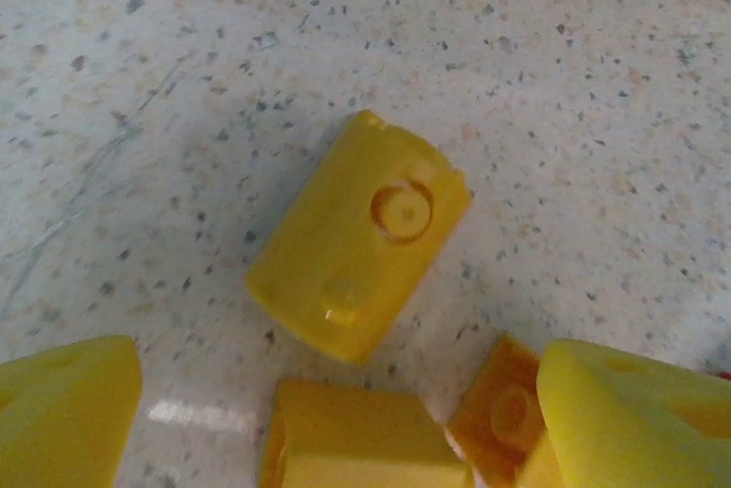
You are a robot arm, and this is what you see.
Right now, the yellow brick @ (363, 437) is 2.5 centimetres from the gripper tips.
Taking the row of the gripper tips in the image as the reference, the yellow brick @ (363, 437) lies below it.
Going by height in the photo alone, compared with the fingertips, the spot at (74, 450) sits lower.
